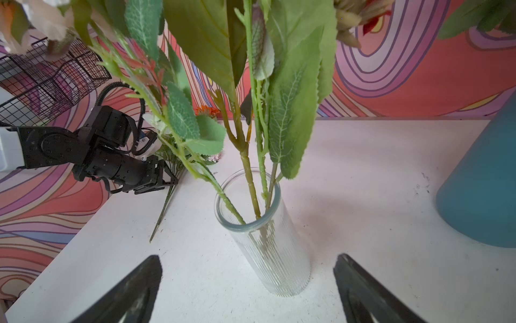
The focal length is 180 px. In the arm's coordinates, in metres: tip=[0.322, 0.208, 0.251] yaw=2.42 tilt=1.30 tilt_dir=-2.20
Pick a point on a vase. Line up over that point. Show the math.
Vase: pixel (267, 240)
Going straight down, the gripper lands: below the image
Gap right in the image: about -0.002 m
Gap up in the image: about 0.043 m
Image right, in the arm's axes = (cos(yaw), sin(yaw)) = (cos(2.42), sin(2.42)) = (-0.751, 0.661)
Image up, in the arm's axes = (-sin(yaw), cos(yaw)) = (-0.661, -0.751)
Move = gap right * image right + gap up * image up = -0.002 * (-0.751, 0.661) + 0.043 * (-0.661, -0.751) = (-0.027, -0.034) m
New position = tip + move = (0.322, 0.208) + (-0.027, -0.034) = (0.295, 0.174) m
Distance to move = sqrt((-0.027)^2 + (-0.034)^2) = 0.043 m
Lined up before the move (within 0.02 m)? 0.043 >= 0.02, so no
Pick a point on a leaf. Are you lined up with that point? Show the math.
Leaf: pixel (208, 145)
Going straight down, the gripper lands: below the image
Gap right in the image: about -0.018 m
Gap up in the image: about 0.066 m
Image right, in the arm's axes = (cos(yaw), sin(yaw)) = (cos(2.42), sin(2.42)) = (-0.751, 0.661)
Image up, in the arm's axes = (-sin(yaw), cos(yaw)) = (-0.661, -0.751)
Move = gap right * image right + gap up * image up = -0.018 * (-0.751, 0.661) + 0.066 * (-0.661, -0.751) = (-0.030, -0.061) m
New position = tip + move = (0.322, 0.208) + (-0.030, -0.061) = (0.292, 0.147) m
Distance to move = sqrt((-0.030)^2 + (-0.061)^2) = 0.068 m
Lined up (within 0.02 m)? 0.068 >= 0.02, so no
